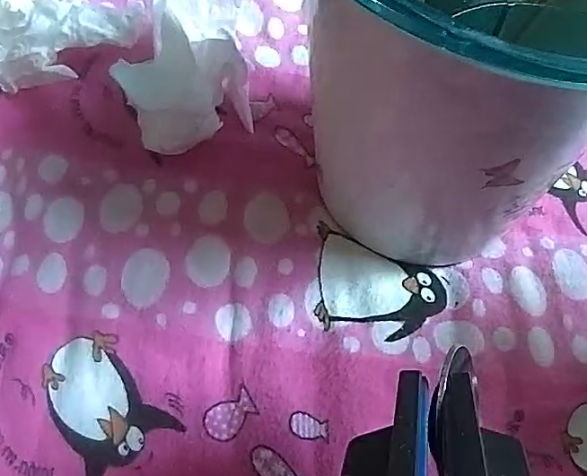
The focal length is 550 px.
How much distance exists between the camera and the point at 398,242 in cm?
20.5

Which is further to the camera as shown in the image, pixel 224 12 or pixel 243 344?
pixel 224 12

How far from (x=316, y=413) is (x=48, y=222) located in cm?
13.0

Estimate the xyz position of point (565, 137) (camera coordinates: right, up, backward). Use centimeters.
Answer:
(7.4, 2.9, -13.8)

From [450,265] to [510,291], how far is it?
0.03 m

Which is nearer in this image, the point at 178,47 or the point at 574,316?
the point at 574,316

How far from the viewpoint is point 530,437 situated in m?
0.18

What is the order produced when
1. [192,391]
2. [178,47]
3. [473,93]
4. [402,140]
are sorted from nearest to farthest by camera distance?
[473,93] → [402,140] → [192,391] → [178,47]

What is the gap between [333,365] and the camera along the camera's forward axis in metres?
0.19

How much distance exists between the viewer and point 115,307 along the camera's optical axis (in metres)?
0.20

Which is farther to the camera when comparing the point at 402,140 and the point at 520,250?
the point at 520,250

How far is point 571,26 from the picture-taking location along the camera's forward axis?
0.538ft

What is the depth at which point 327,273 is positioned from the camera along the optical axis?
20.8 centimetres

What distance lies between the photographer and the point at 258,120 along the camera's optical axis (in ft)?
0.81

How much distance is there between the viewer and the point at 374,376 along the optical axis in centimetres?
18.6

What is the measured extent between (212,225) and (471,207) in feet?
0.33

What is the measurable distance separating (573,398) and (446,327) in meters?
0.06

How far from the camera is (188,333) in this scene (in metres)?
0.19

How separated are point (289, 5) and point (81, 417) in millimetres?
223

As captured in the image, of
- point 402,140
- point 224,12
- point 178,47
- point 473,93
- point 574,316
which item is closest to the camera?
point 473,93

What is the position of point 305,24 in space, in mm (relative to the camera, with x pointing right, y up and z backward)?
(2, 112, -279)

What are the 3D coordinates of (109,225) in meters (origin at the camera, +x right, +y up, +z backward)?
(-0.074, 0.005, -0.213)

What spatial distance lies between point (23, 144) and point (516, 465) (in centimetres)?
22.8
